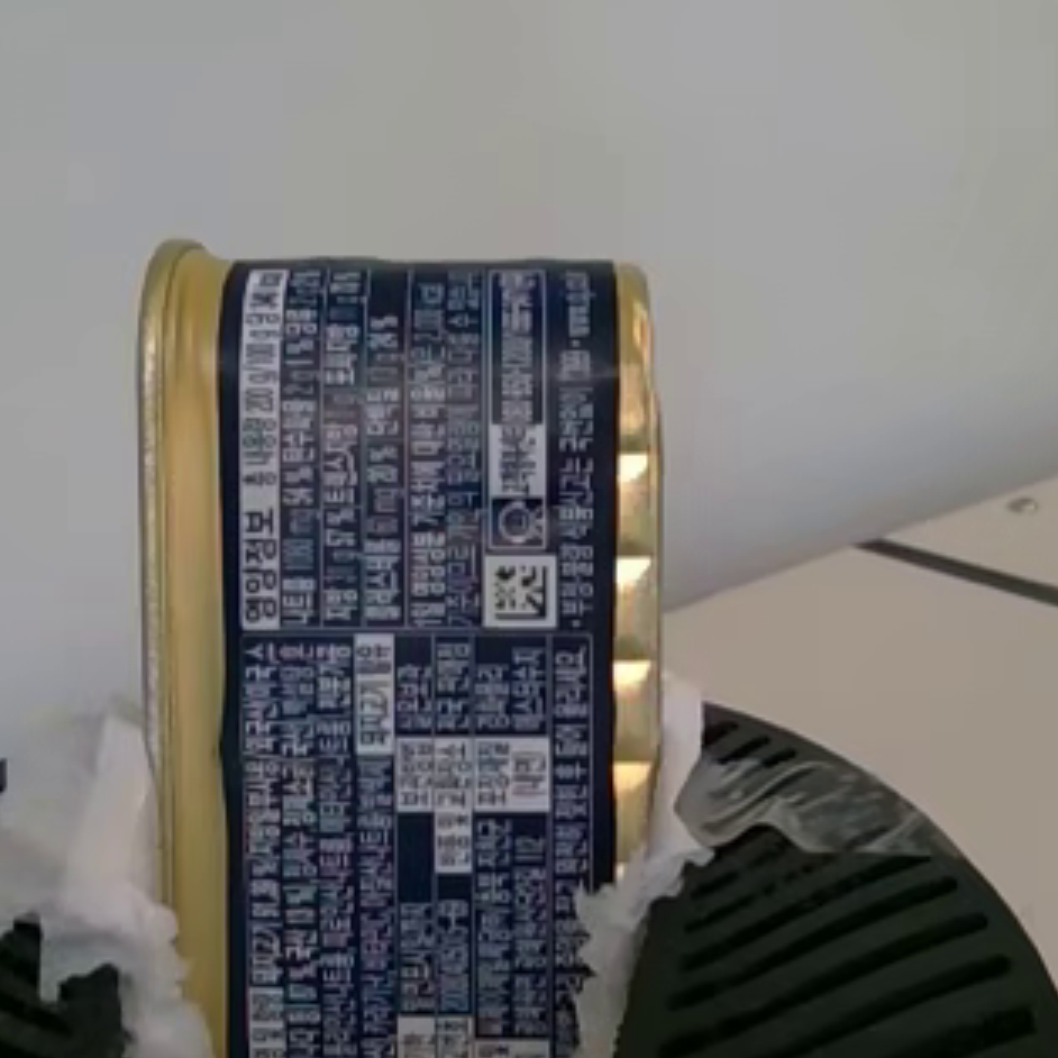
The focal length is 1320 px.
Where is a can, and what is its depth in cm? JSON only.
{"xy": [308, 574], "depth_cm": 11.2}
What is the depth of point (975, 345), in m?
0.669
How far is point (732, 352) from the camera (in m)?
0.593
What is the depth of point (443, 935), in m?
0.114
